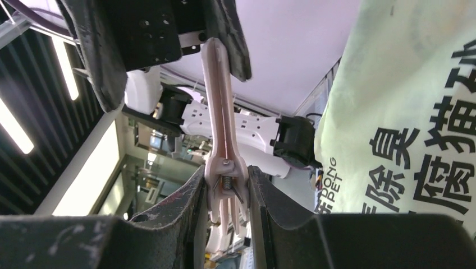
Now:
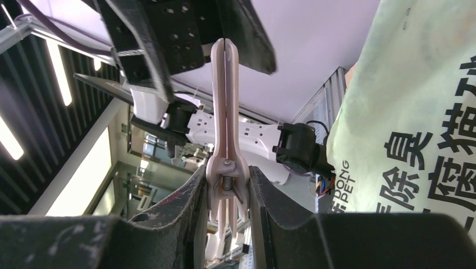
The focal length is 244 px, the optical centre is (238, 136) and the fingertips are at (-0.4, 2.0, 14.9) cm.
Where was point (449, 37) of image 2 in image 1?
[441, 23]
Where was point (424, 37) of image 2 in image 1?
[413, 23]
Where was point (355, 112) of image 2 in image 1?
[341, 107]
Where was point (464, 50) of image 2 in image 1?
[457, 37]
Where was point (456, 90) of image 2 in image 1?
[446, 82]
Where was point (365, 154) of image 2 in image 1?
[351, 151]
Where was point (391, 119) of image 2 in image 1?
[377, 113]
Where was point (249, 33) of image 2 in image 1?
[223, 28]
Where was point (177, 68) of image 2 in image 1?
[148, 60]
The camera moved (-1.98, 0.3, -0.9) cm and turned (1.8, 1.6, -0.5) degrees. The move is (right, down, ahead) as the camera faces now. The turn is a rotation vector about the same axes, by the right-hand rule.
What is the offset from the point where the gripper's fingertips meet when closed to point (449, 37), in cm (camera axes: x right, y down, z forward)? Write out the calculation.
Same point in image 1: (441, 23)
Lens distortion: small
Without the rotation = (441, 23) rotated by (-1.8, -1.6, 0.5) degrees = (428, 36)
Disparity in x = 428 - 449 = -21 px
Pixels from centre = 428 - 238 = 190 px
Depth = (focal length * move right - pixels from centre * move ahead) / disparity = (244 * (-1.98) - 190 * (-0.9)) / (-21) = (-483.12 - (-171)) / (-21) = -312.12 / (-21) = 14.9 cm
Right of the camera ≈ 13.1 cm
Down from the camera ≈ -6.1 cm
From the fingertips = (right, down, depth) - fingertips = (13.1, -6.1, 14.9) - (-0.4, 2.0, 14.9) = (13.5, -8.1, 0.0) cm
Would the fingertips close on that exact spot? no
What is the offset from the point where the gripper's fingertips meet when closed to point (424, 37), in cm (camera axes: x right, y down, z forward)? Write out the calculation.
Same point in image 1: (413, 23)
Lens distortion: small
Without the rotation = (413, 23) rotated by (-1.8, -1.6, 0.5) degrees = (402, 36)
Disparity in x = 402 - 424 = -22 px
Pixels from centre = 402 - 238 = 164 px
Depth = (focal length * move right - pixels from centre * move ahead) / disparity = (244 * (-1.98) - 164 * (-0.9)) / (-22) = (-483.12 - (-147.6)) / (-22) = -335.52 / (-22) = 15.3 cm
Right of the camera ≈ 11.9 cm
Down from the camera ≈ -6.2 cm
From the fingertips = (right, down, depth) - fingertips = (11.9, -6.2, 15.3) - (-0.4, 2.0, 14.9) = (12.3, -8.2, 0.4) cm
Would the fingertips close on that exact spot? no
